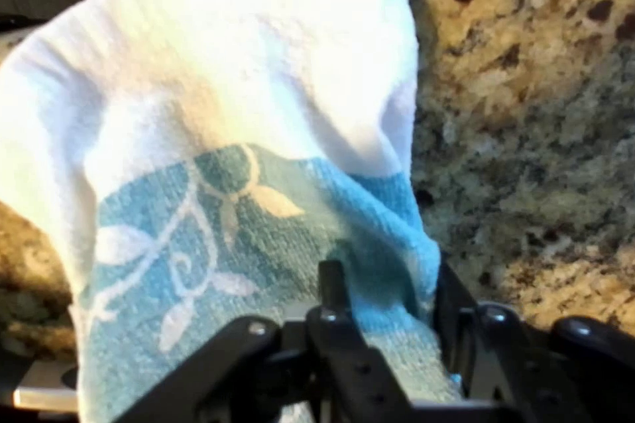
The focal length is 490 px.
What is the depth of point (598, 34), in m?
0.146
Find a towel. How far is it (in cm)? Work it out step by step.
Location: (192, 130)
Opposite edges: (35, 225), (410, 185)
Span in pixels = √((410 − 35)² + (225 − 185)²) = 377 px
True span ≈ 12.4 cm
Depth = focal length × true span ÷ span in pixels = 490 × 12.4 ÷ 377 = 16.1 cm
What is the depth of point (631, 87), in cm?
15.1
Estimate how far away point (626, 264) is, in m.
0.175
